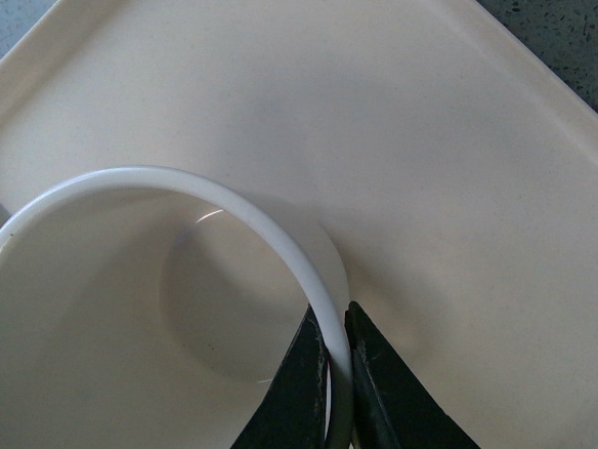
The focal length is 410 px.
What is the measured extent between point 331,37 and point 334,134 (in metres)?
0.044

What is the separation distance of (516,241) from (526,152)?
0.129 ft

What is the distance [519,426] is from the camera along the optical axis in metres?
0.172

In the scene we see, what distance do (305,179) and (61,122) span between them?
0.374ft

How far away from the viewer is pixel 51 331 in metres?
0.116

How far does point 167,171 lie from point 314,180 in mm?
102

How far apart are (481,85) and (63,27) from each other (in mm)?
187

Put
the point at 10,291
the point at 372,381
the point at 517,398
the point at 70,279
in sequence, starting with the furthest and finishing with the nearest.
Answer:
the point at 517,398 > the point at 70,279 > the point at 10,291 > the point at 372,381

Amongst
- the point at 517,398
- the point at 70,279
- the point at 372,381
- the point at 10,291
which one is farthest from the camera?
the point at 517,398

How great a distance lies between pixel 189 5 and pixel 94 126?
0.070 metres

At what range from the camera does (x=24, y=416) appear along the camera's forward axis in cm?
10.1

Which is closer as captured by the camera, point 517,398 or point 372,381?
point 372,381

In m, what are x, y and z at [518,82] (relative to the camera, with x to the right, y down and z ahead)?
(0.096, -0.062, 0.176)

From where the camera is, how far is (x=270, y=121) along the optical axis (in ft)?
0.595

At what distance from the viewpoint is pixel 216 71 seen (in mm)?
183

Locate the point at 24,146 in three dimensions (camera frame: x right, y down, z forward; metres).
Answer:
(-0.125, -0.036, 0.185)

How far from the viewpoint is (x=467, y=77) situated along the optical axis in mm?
179

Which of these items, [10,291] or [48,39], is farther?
[48,39]

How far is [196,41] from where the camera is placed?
184mm

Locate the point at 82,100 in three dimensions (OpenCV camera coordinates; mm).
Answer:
(-99, -56, 185)

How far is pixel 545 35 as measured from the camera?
17.8 centimetres

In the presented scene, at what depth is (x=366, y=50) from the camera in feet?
0.594

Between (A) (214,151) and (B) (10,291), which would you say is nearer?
(B) (10,291)
